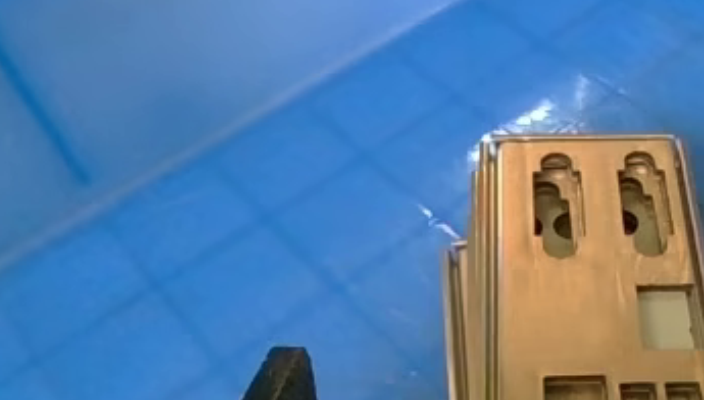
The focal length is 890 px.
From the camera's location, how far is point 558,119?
0.250 metres

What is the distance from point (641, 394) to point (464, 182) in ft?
0.311

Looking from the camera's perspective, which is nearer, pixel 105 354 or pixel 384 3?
pixel 105 354

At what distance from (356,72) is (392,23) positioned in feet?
0.065

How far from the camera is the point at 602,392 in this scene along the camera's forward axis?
0.530ft

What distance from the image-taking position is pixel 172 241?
0.255 metres

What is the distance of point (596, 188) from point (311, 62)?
0.115 meters

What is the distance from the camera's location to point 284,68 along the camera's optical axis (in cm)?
27.7

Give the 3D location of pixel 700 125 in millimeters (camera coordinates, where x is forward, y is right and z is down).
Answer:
(234, 95, -21)

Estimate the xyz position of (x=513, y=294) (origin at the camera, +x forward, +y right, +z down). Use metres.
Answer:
(0.179, 0.033, 0.019)

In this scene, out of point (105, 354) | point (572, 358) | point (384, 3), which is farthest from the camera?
point (384, 3)

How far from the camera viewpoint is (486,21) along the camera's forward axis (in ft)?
0.937

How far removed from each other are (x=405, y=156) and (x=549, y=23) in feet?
0.221

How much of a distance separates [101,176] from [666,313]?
0.164 meters

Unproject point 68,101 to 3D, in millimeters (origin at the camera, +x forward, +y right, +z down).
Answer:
(252, -71, -24)

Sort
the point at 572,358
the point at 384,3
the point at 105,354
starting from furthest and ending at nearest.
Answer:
the point at 384,3, the point at 105,354, the point at 572,358

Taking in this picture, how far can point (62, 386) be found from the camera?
231mm

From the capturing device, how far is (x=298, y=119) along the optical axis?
277mm

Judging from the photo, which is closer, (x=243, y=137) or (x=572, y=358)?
(x=572, y=358)

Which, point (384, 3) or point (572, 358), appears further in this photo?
point (384, 3)

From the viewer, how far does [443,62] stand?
0.911 ft

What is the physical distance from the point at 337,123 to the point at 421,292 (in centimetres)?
7.0

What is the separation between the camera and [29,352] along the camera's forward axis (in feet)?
0.795
